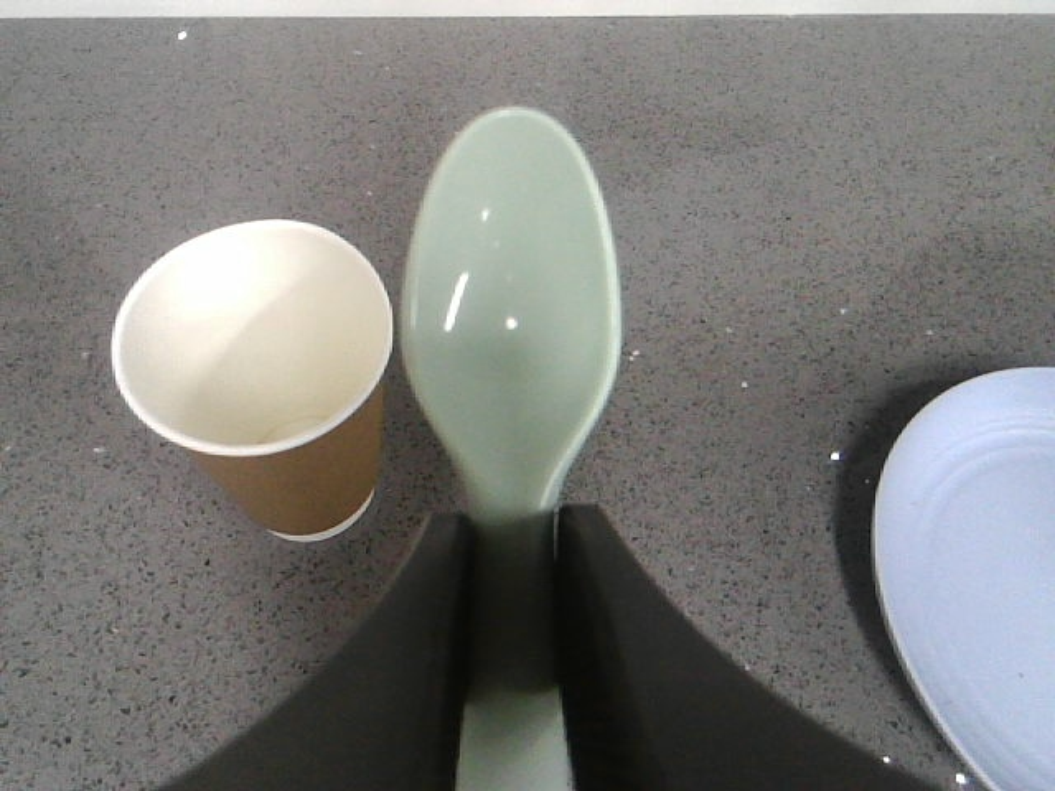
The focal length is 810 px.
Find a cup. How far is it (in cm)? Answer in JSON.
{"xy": [251, 350], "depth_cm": 31.6}
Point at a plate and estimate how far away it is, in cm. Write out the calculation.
Pixel: (965, 498)
Edge pixels: (964, 383), (964, 758)
Apparent size = 758 - 383 = 375 px
True size: about 16.5 cm
Depth = focal length * true size / apparent size = 810 * 16.5 / 375 = 35.6 cm
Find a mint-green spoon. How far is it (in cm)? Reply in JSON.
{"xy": [511, 287], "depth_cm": 12.5}
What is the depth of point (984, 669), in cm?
33.9
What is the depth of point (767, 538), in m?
0.370
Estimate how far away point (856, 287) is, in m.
0.447
